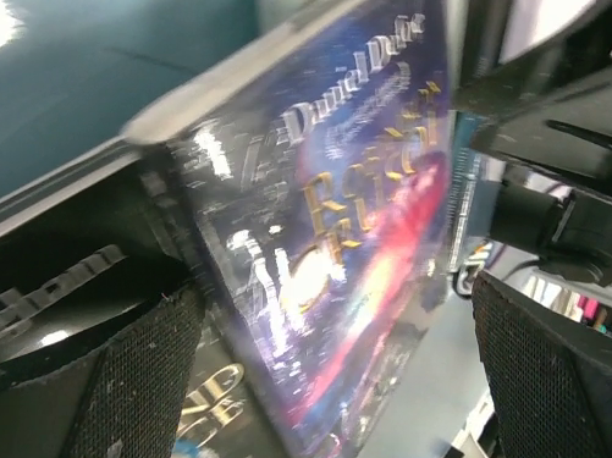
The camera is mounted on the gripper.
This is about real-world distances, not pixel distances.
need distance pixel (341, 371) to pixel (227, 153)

12.0 cm.

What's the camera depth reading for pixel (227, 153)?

11.3 cm.

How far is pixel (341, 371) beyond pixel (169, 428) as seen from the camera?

7.6 cm.

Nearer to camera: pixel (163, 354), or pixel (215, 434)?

Pixel (163, 354).

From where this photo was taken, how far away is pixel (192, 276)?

14.5 cm.

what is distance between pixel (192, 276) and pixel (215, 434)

7.9 cm.

